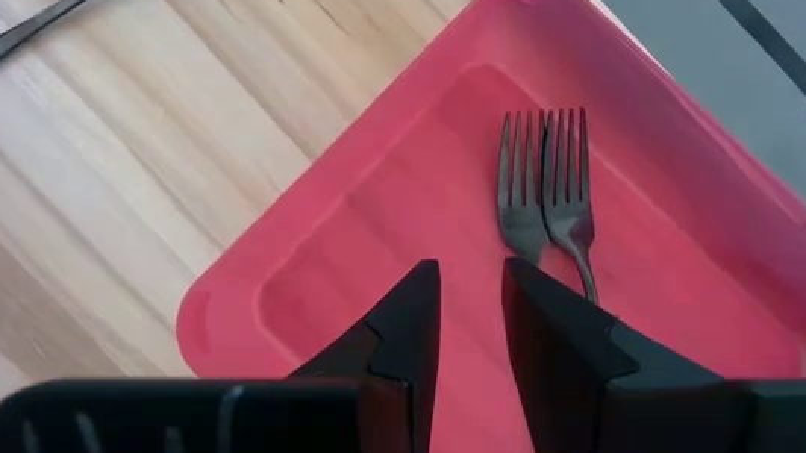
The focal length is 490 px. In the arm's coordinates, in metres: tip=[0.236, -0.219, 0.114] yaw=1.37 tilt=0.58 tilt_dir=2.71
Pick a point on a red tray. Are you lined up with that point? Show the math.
Red tray: pixel (403, 220)
Where the gripper would land: (414, 285)
Gap right in the image ≈ -0.006 m
Gap up in the image ≈ 0.029 m
Image right, in the arm's axes = (cos(yaw), sin(yaw)) = (cos(1.37), sin(1.37)) = (0.199, 0.980)
Image up, in the arm's axes = (-sin(yaw), cos(yaw)) = (-0.980, 0.199)
Move = gap right × image right + gap up × image up = -0.006 × (0.199, 0.980) + 0.029 × (-0.980, 0.199) = (-0.030, 0.000) m
New position = tip + move = (0.236, -0.219) + (-0.030, 0.000) = (0.206, -0.219) m
Distance to move = √((-0.030)² + 0.000²) = 0.030 m
Lined up (within 0.02 m)? 0.030 ≥ 0.02, so no
